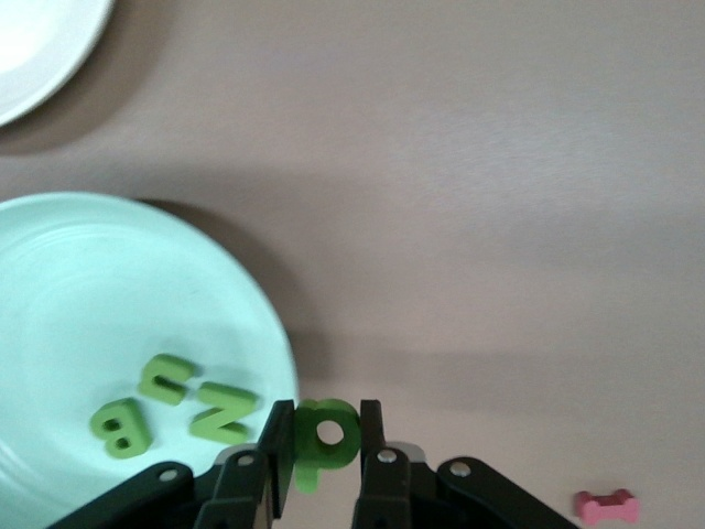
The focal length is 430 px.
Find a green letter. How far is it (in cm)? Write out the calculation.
Pixel: (118, 424)
Edge pixels: (108, 403), (130, 456)
Size in the image = sqrt((130 - 108)^2 + (456 - 403)^2) = 57 px
Actual size ≈ 3.2 cm
Depth = focal length * actual size / size in the image = 430 * 3.2 / 57 = 24.1 cm
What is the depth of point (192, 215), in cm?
21.8
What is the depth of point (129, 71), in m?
0.204
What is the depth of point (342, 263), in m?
0.224
